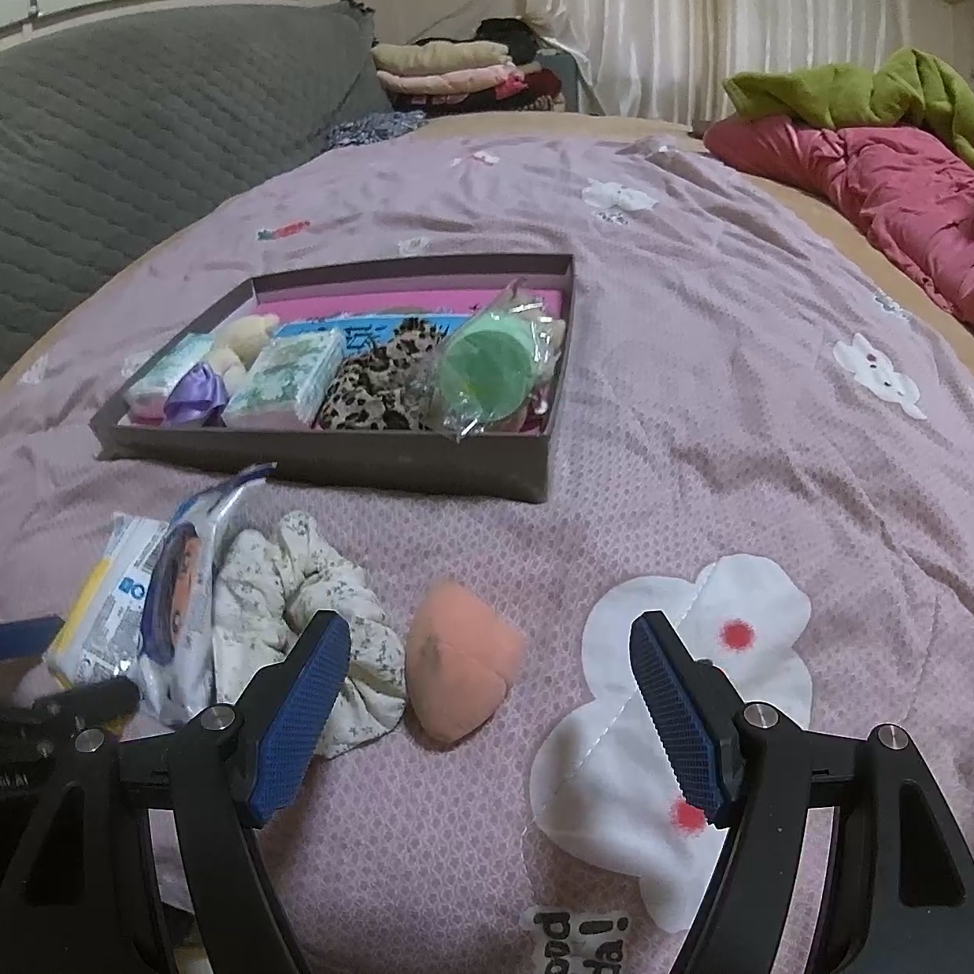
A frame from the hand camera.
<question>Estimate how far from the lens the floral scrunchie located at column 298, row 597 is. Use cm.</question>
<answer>16.5 centimetres.</answer>
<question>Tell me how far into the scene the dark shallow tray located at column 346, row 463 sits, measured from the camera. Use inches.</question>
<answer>8.3 inches.</answer>
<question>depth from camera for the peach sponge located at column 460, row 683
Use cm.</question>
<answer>13.9 centimetres.</answer>
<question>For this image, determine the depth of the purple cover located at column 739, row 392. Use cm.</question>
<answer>25.3 centimetres.</answer>
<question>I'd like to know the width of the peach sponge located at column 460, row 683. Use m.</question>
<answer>0.038 metres.</answer>
